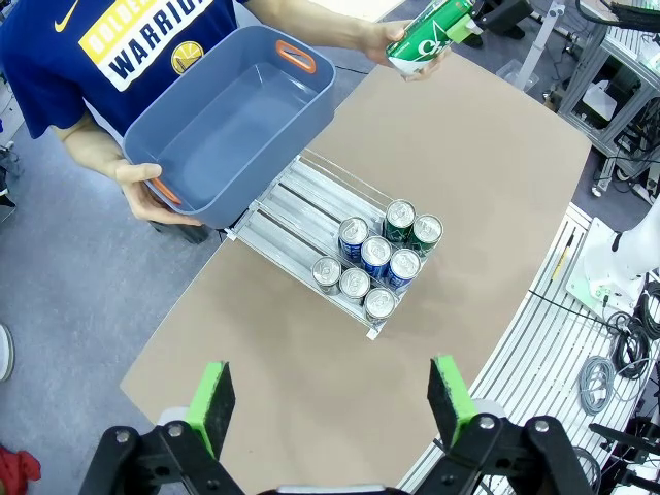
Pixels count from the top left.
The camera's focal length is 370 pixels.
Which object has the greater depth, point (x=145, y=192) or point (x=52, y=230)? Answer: point (x=52, y=230)
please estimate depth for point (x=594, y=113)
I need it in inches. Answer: 62.1
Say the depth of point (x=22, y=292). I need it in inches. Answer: 68.2
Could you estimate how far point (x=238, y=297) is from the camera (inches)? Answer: 29.6
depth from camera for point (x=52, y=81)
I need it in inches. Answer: 17.1
